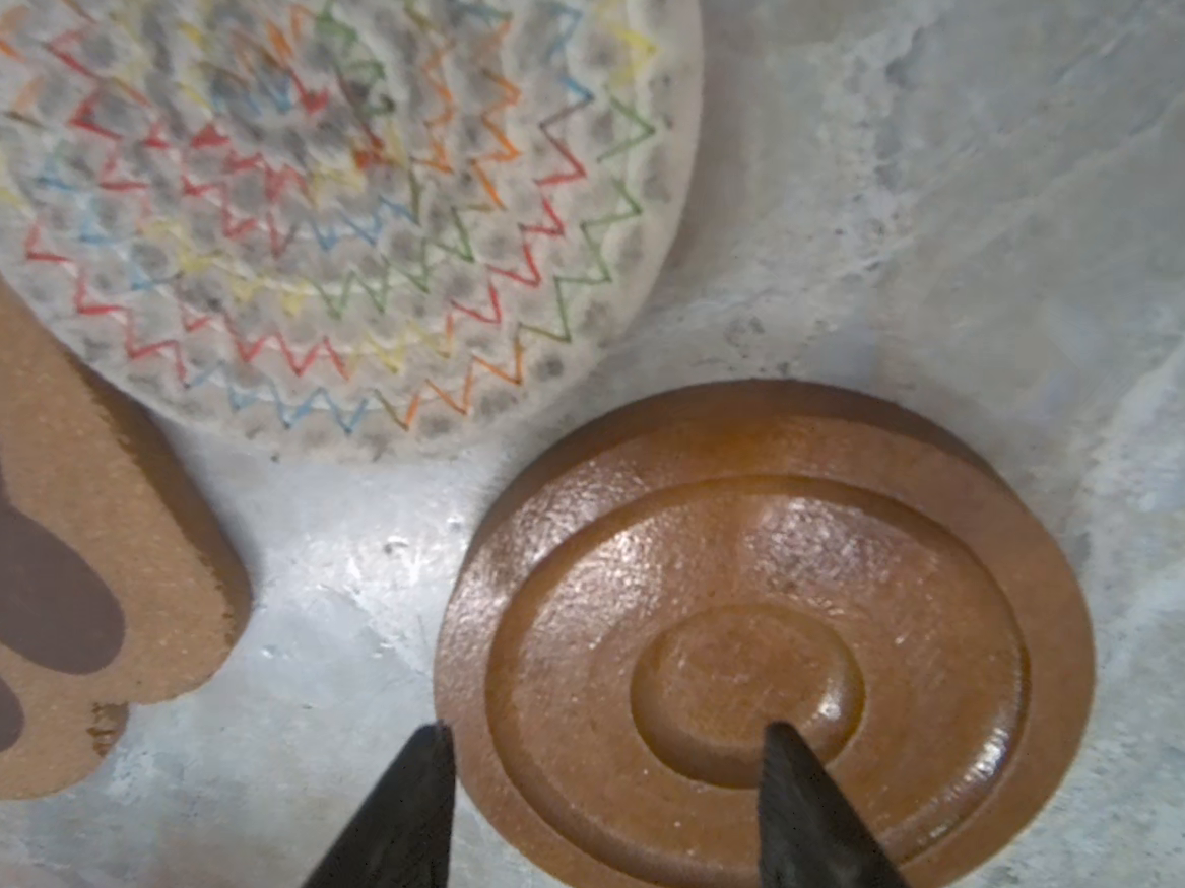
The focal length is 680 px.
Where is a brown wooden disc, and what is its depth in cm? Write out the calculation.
Pixel: (759, 563)
Endpoints: (437, 717), (1077, 583)
Apparent size = √((1077 − 437)² + (717 − 583)²) = 654 px
Physical size ≈ 11.1 cm
Distance from the camera = focal length × physical size ÷ apparent size = 680 × 11.1 ÷ 654 = 11.5 cm
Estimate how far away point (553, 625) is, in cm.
11.8
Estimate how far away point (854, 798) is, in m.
0.129
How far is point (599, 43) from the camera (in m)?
0.087
